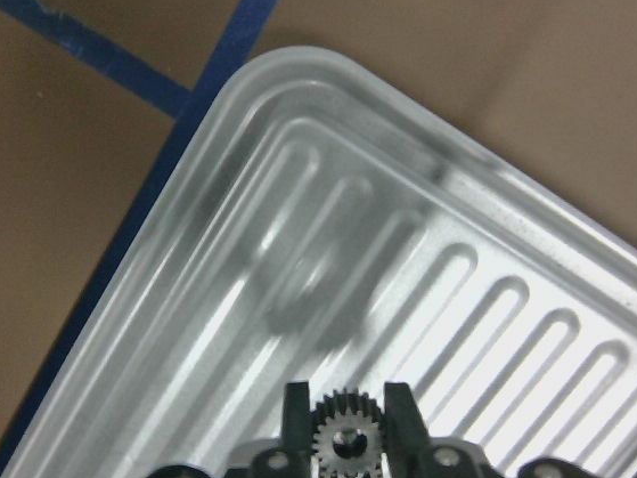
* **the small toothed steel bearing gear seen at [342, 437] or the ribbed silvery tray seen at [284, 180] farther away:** The ribbed silvery tray
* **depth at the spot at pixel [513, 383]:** 18.6 cm
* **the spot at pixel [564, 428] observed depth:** 18.9 cm
